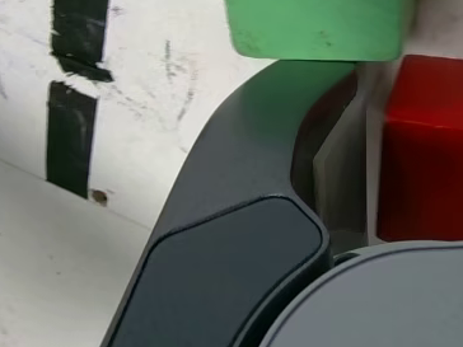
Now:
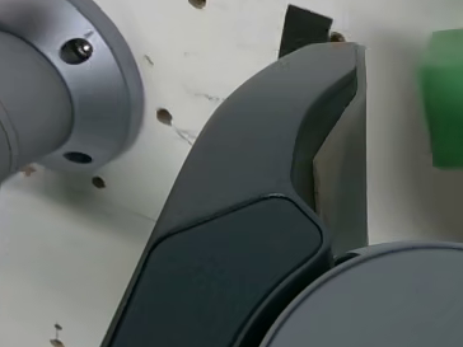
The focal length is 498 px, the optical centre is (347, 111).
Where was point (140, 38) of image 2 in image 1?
out of view
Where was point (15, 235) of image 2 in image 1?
out of view
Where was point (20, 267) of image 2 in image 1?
out of view
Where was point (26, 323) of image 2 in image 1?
out of view
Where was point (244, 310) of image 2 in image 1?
on the gripper
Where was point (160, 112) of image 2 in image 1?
out of view
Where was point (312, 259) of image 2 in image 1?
on the gripper
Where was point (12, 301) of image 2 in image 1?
out of view
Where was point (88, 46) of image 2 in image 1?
out of view
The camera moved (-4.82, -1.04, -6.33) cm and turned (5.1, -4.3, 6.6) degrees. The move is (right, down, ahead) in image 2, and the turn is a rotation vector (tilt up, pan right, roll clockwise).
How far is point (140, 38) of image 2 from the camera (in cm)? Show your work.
Match in image 1: out of view, so can't triangulate
Estimated depth ≈ 23.3 cm
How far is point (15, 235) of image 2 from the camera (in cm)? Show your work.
Match in image 1: out of view, so can't triangulate
Estimated depth ≈ 32.2 cm
